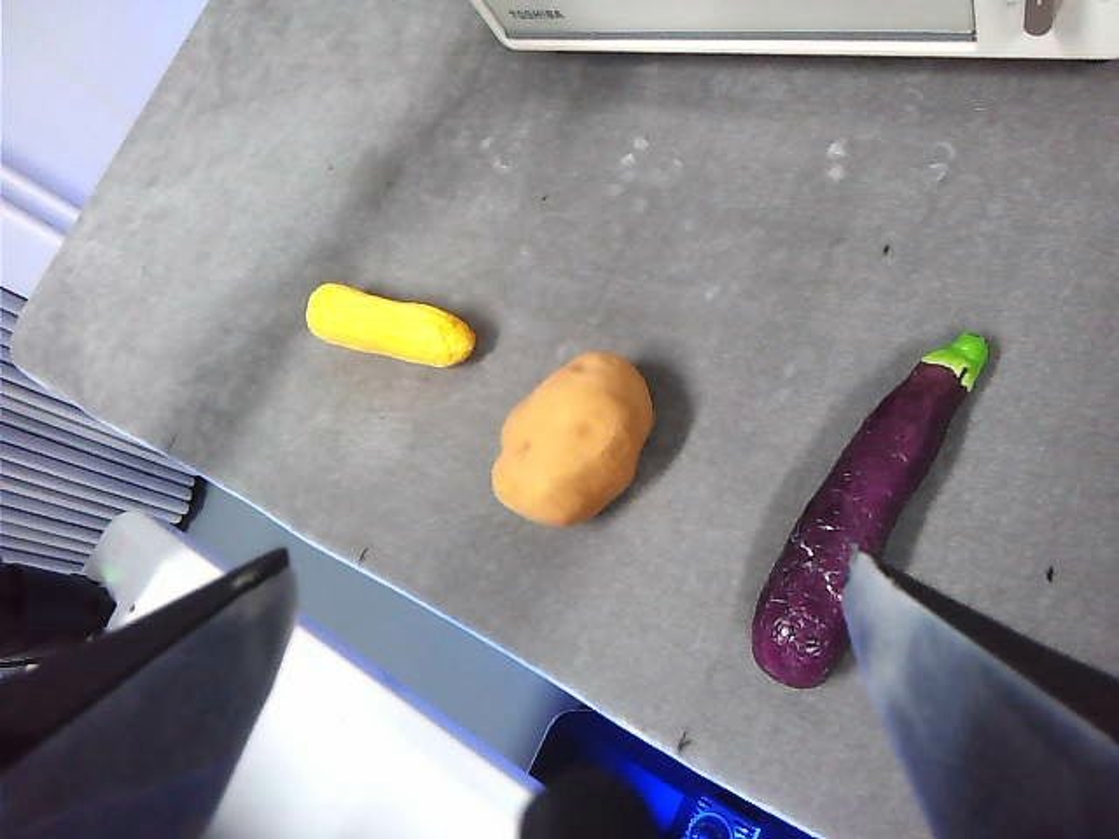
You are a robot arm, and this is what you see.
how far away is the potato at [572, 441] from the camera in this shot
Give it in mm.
363 millimetres
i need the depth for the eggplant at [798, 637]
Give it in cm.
30.7 centimetres
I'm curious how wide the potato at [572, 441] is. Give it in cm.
9.0 centimetres
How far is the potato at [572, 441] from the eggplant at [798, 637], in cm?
12.8 centimetres
